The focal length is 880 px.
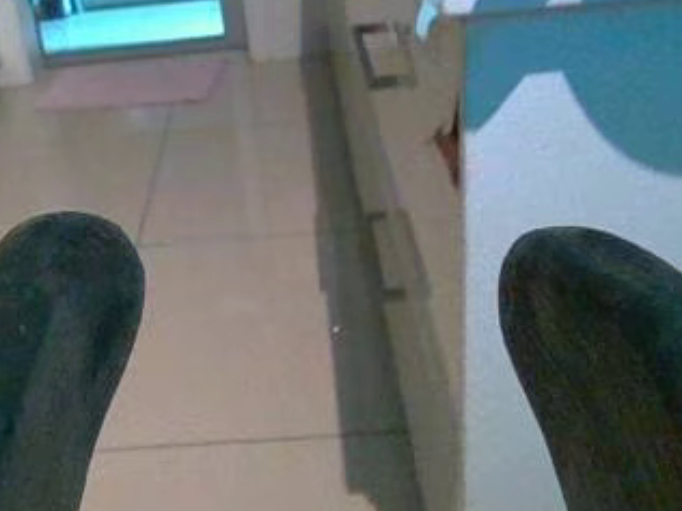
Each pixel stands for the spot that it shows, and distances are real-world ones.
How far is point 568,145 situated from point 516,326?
0.46 m

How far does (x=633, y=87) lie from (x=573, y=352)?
1.543ft

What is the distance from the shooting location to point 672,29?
506mm

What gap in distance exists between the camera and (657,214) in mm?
575

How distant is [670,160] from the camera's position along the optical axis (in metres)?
0.56

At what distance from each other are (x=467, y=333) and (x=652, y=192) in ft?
0.49

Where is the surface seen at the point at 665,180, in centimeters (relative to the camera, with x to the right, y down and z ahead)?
(19.8, -4.8, 56.2)

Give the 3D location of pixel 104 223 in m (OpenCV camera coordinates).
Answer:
(-0.026, -0.004, 0.097)

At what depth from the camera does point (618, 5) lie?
0.49 m

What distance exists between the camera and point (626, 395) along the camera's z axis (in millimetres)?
80

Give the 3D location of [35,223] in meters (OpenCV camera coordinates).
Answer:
(-0.033, -0.003, 0.093)

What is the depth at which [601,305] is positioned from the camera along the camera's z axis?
0.09m

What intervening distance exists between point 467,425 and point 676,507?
0.60 metres

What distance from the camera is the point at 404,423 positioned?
4.075 feet

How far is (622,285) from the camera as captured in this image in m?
0.09

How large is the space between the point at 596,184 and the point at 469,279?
0.329ft

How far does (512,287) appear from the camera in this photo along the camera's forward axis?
0.352 ft
